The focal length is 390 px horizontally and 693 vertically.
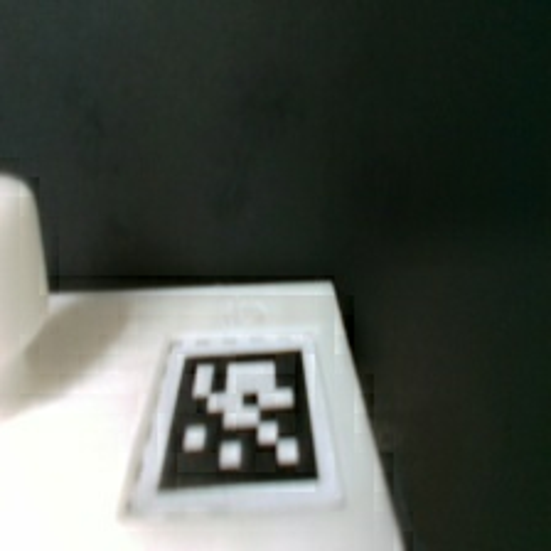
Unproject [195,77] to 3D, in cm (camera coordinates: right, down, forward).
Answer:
(-1.9, -2.4, 8.7)

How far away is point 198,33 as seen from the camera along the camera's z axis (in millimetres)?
85

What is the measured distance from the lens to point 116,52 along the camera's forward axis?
85mm

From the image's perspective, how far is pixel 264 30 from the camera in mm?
85

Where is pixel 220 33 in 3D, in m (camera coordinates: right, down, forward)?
(-0.013, -0.029, 0.085)

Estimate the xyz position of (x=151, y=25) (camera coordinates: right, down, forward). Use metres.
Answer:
(-0.028, -0.030, 0.084)

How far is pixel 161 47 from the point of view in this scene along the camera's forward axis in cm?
8.5

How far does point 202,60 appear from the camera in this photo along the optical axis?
8.6cm

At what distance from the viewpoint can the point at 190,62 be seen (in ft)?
0.283

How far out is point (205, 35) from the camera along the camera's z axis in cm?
8.5

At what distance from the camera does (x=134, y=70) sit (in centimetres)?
8.6

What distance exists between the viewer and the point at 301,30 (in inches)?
3.37
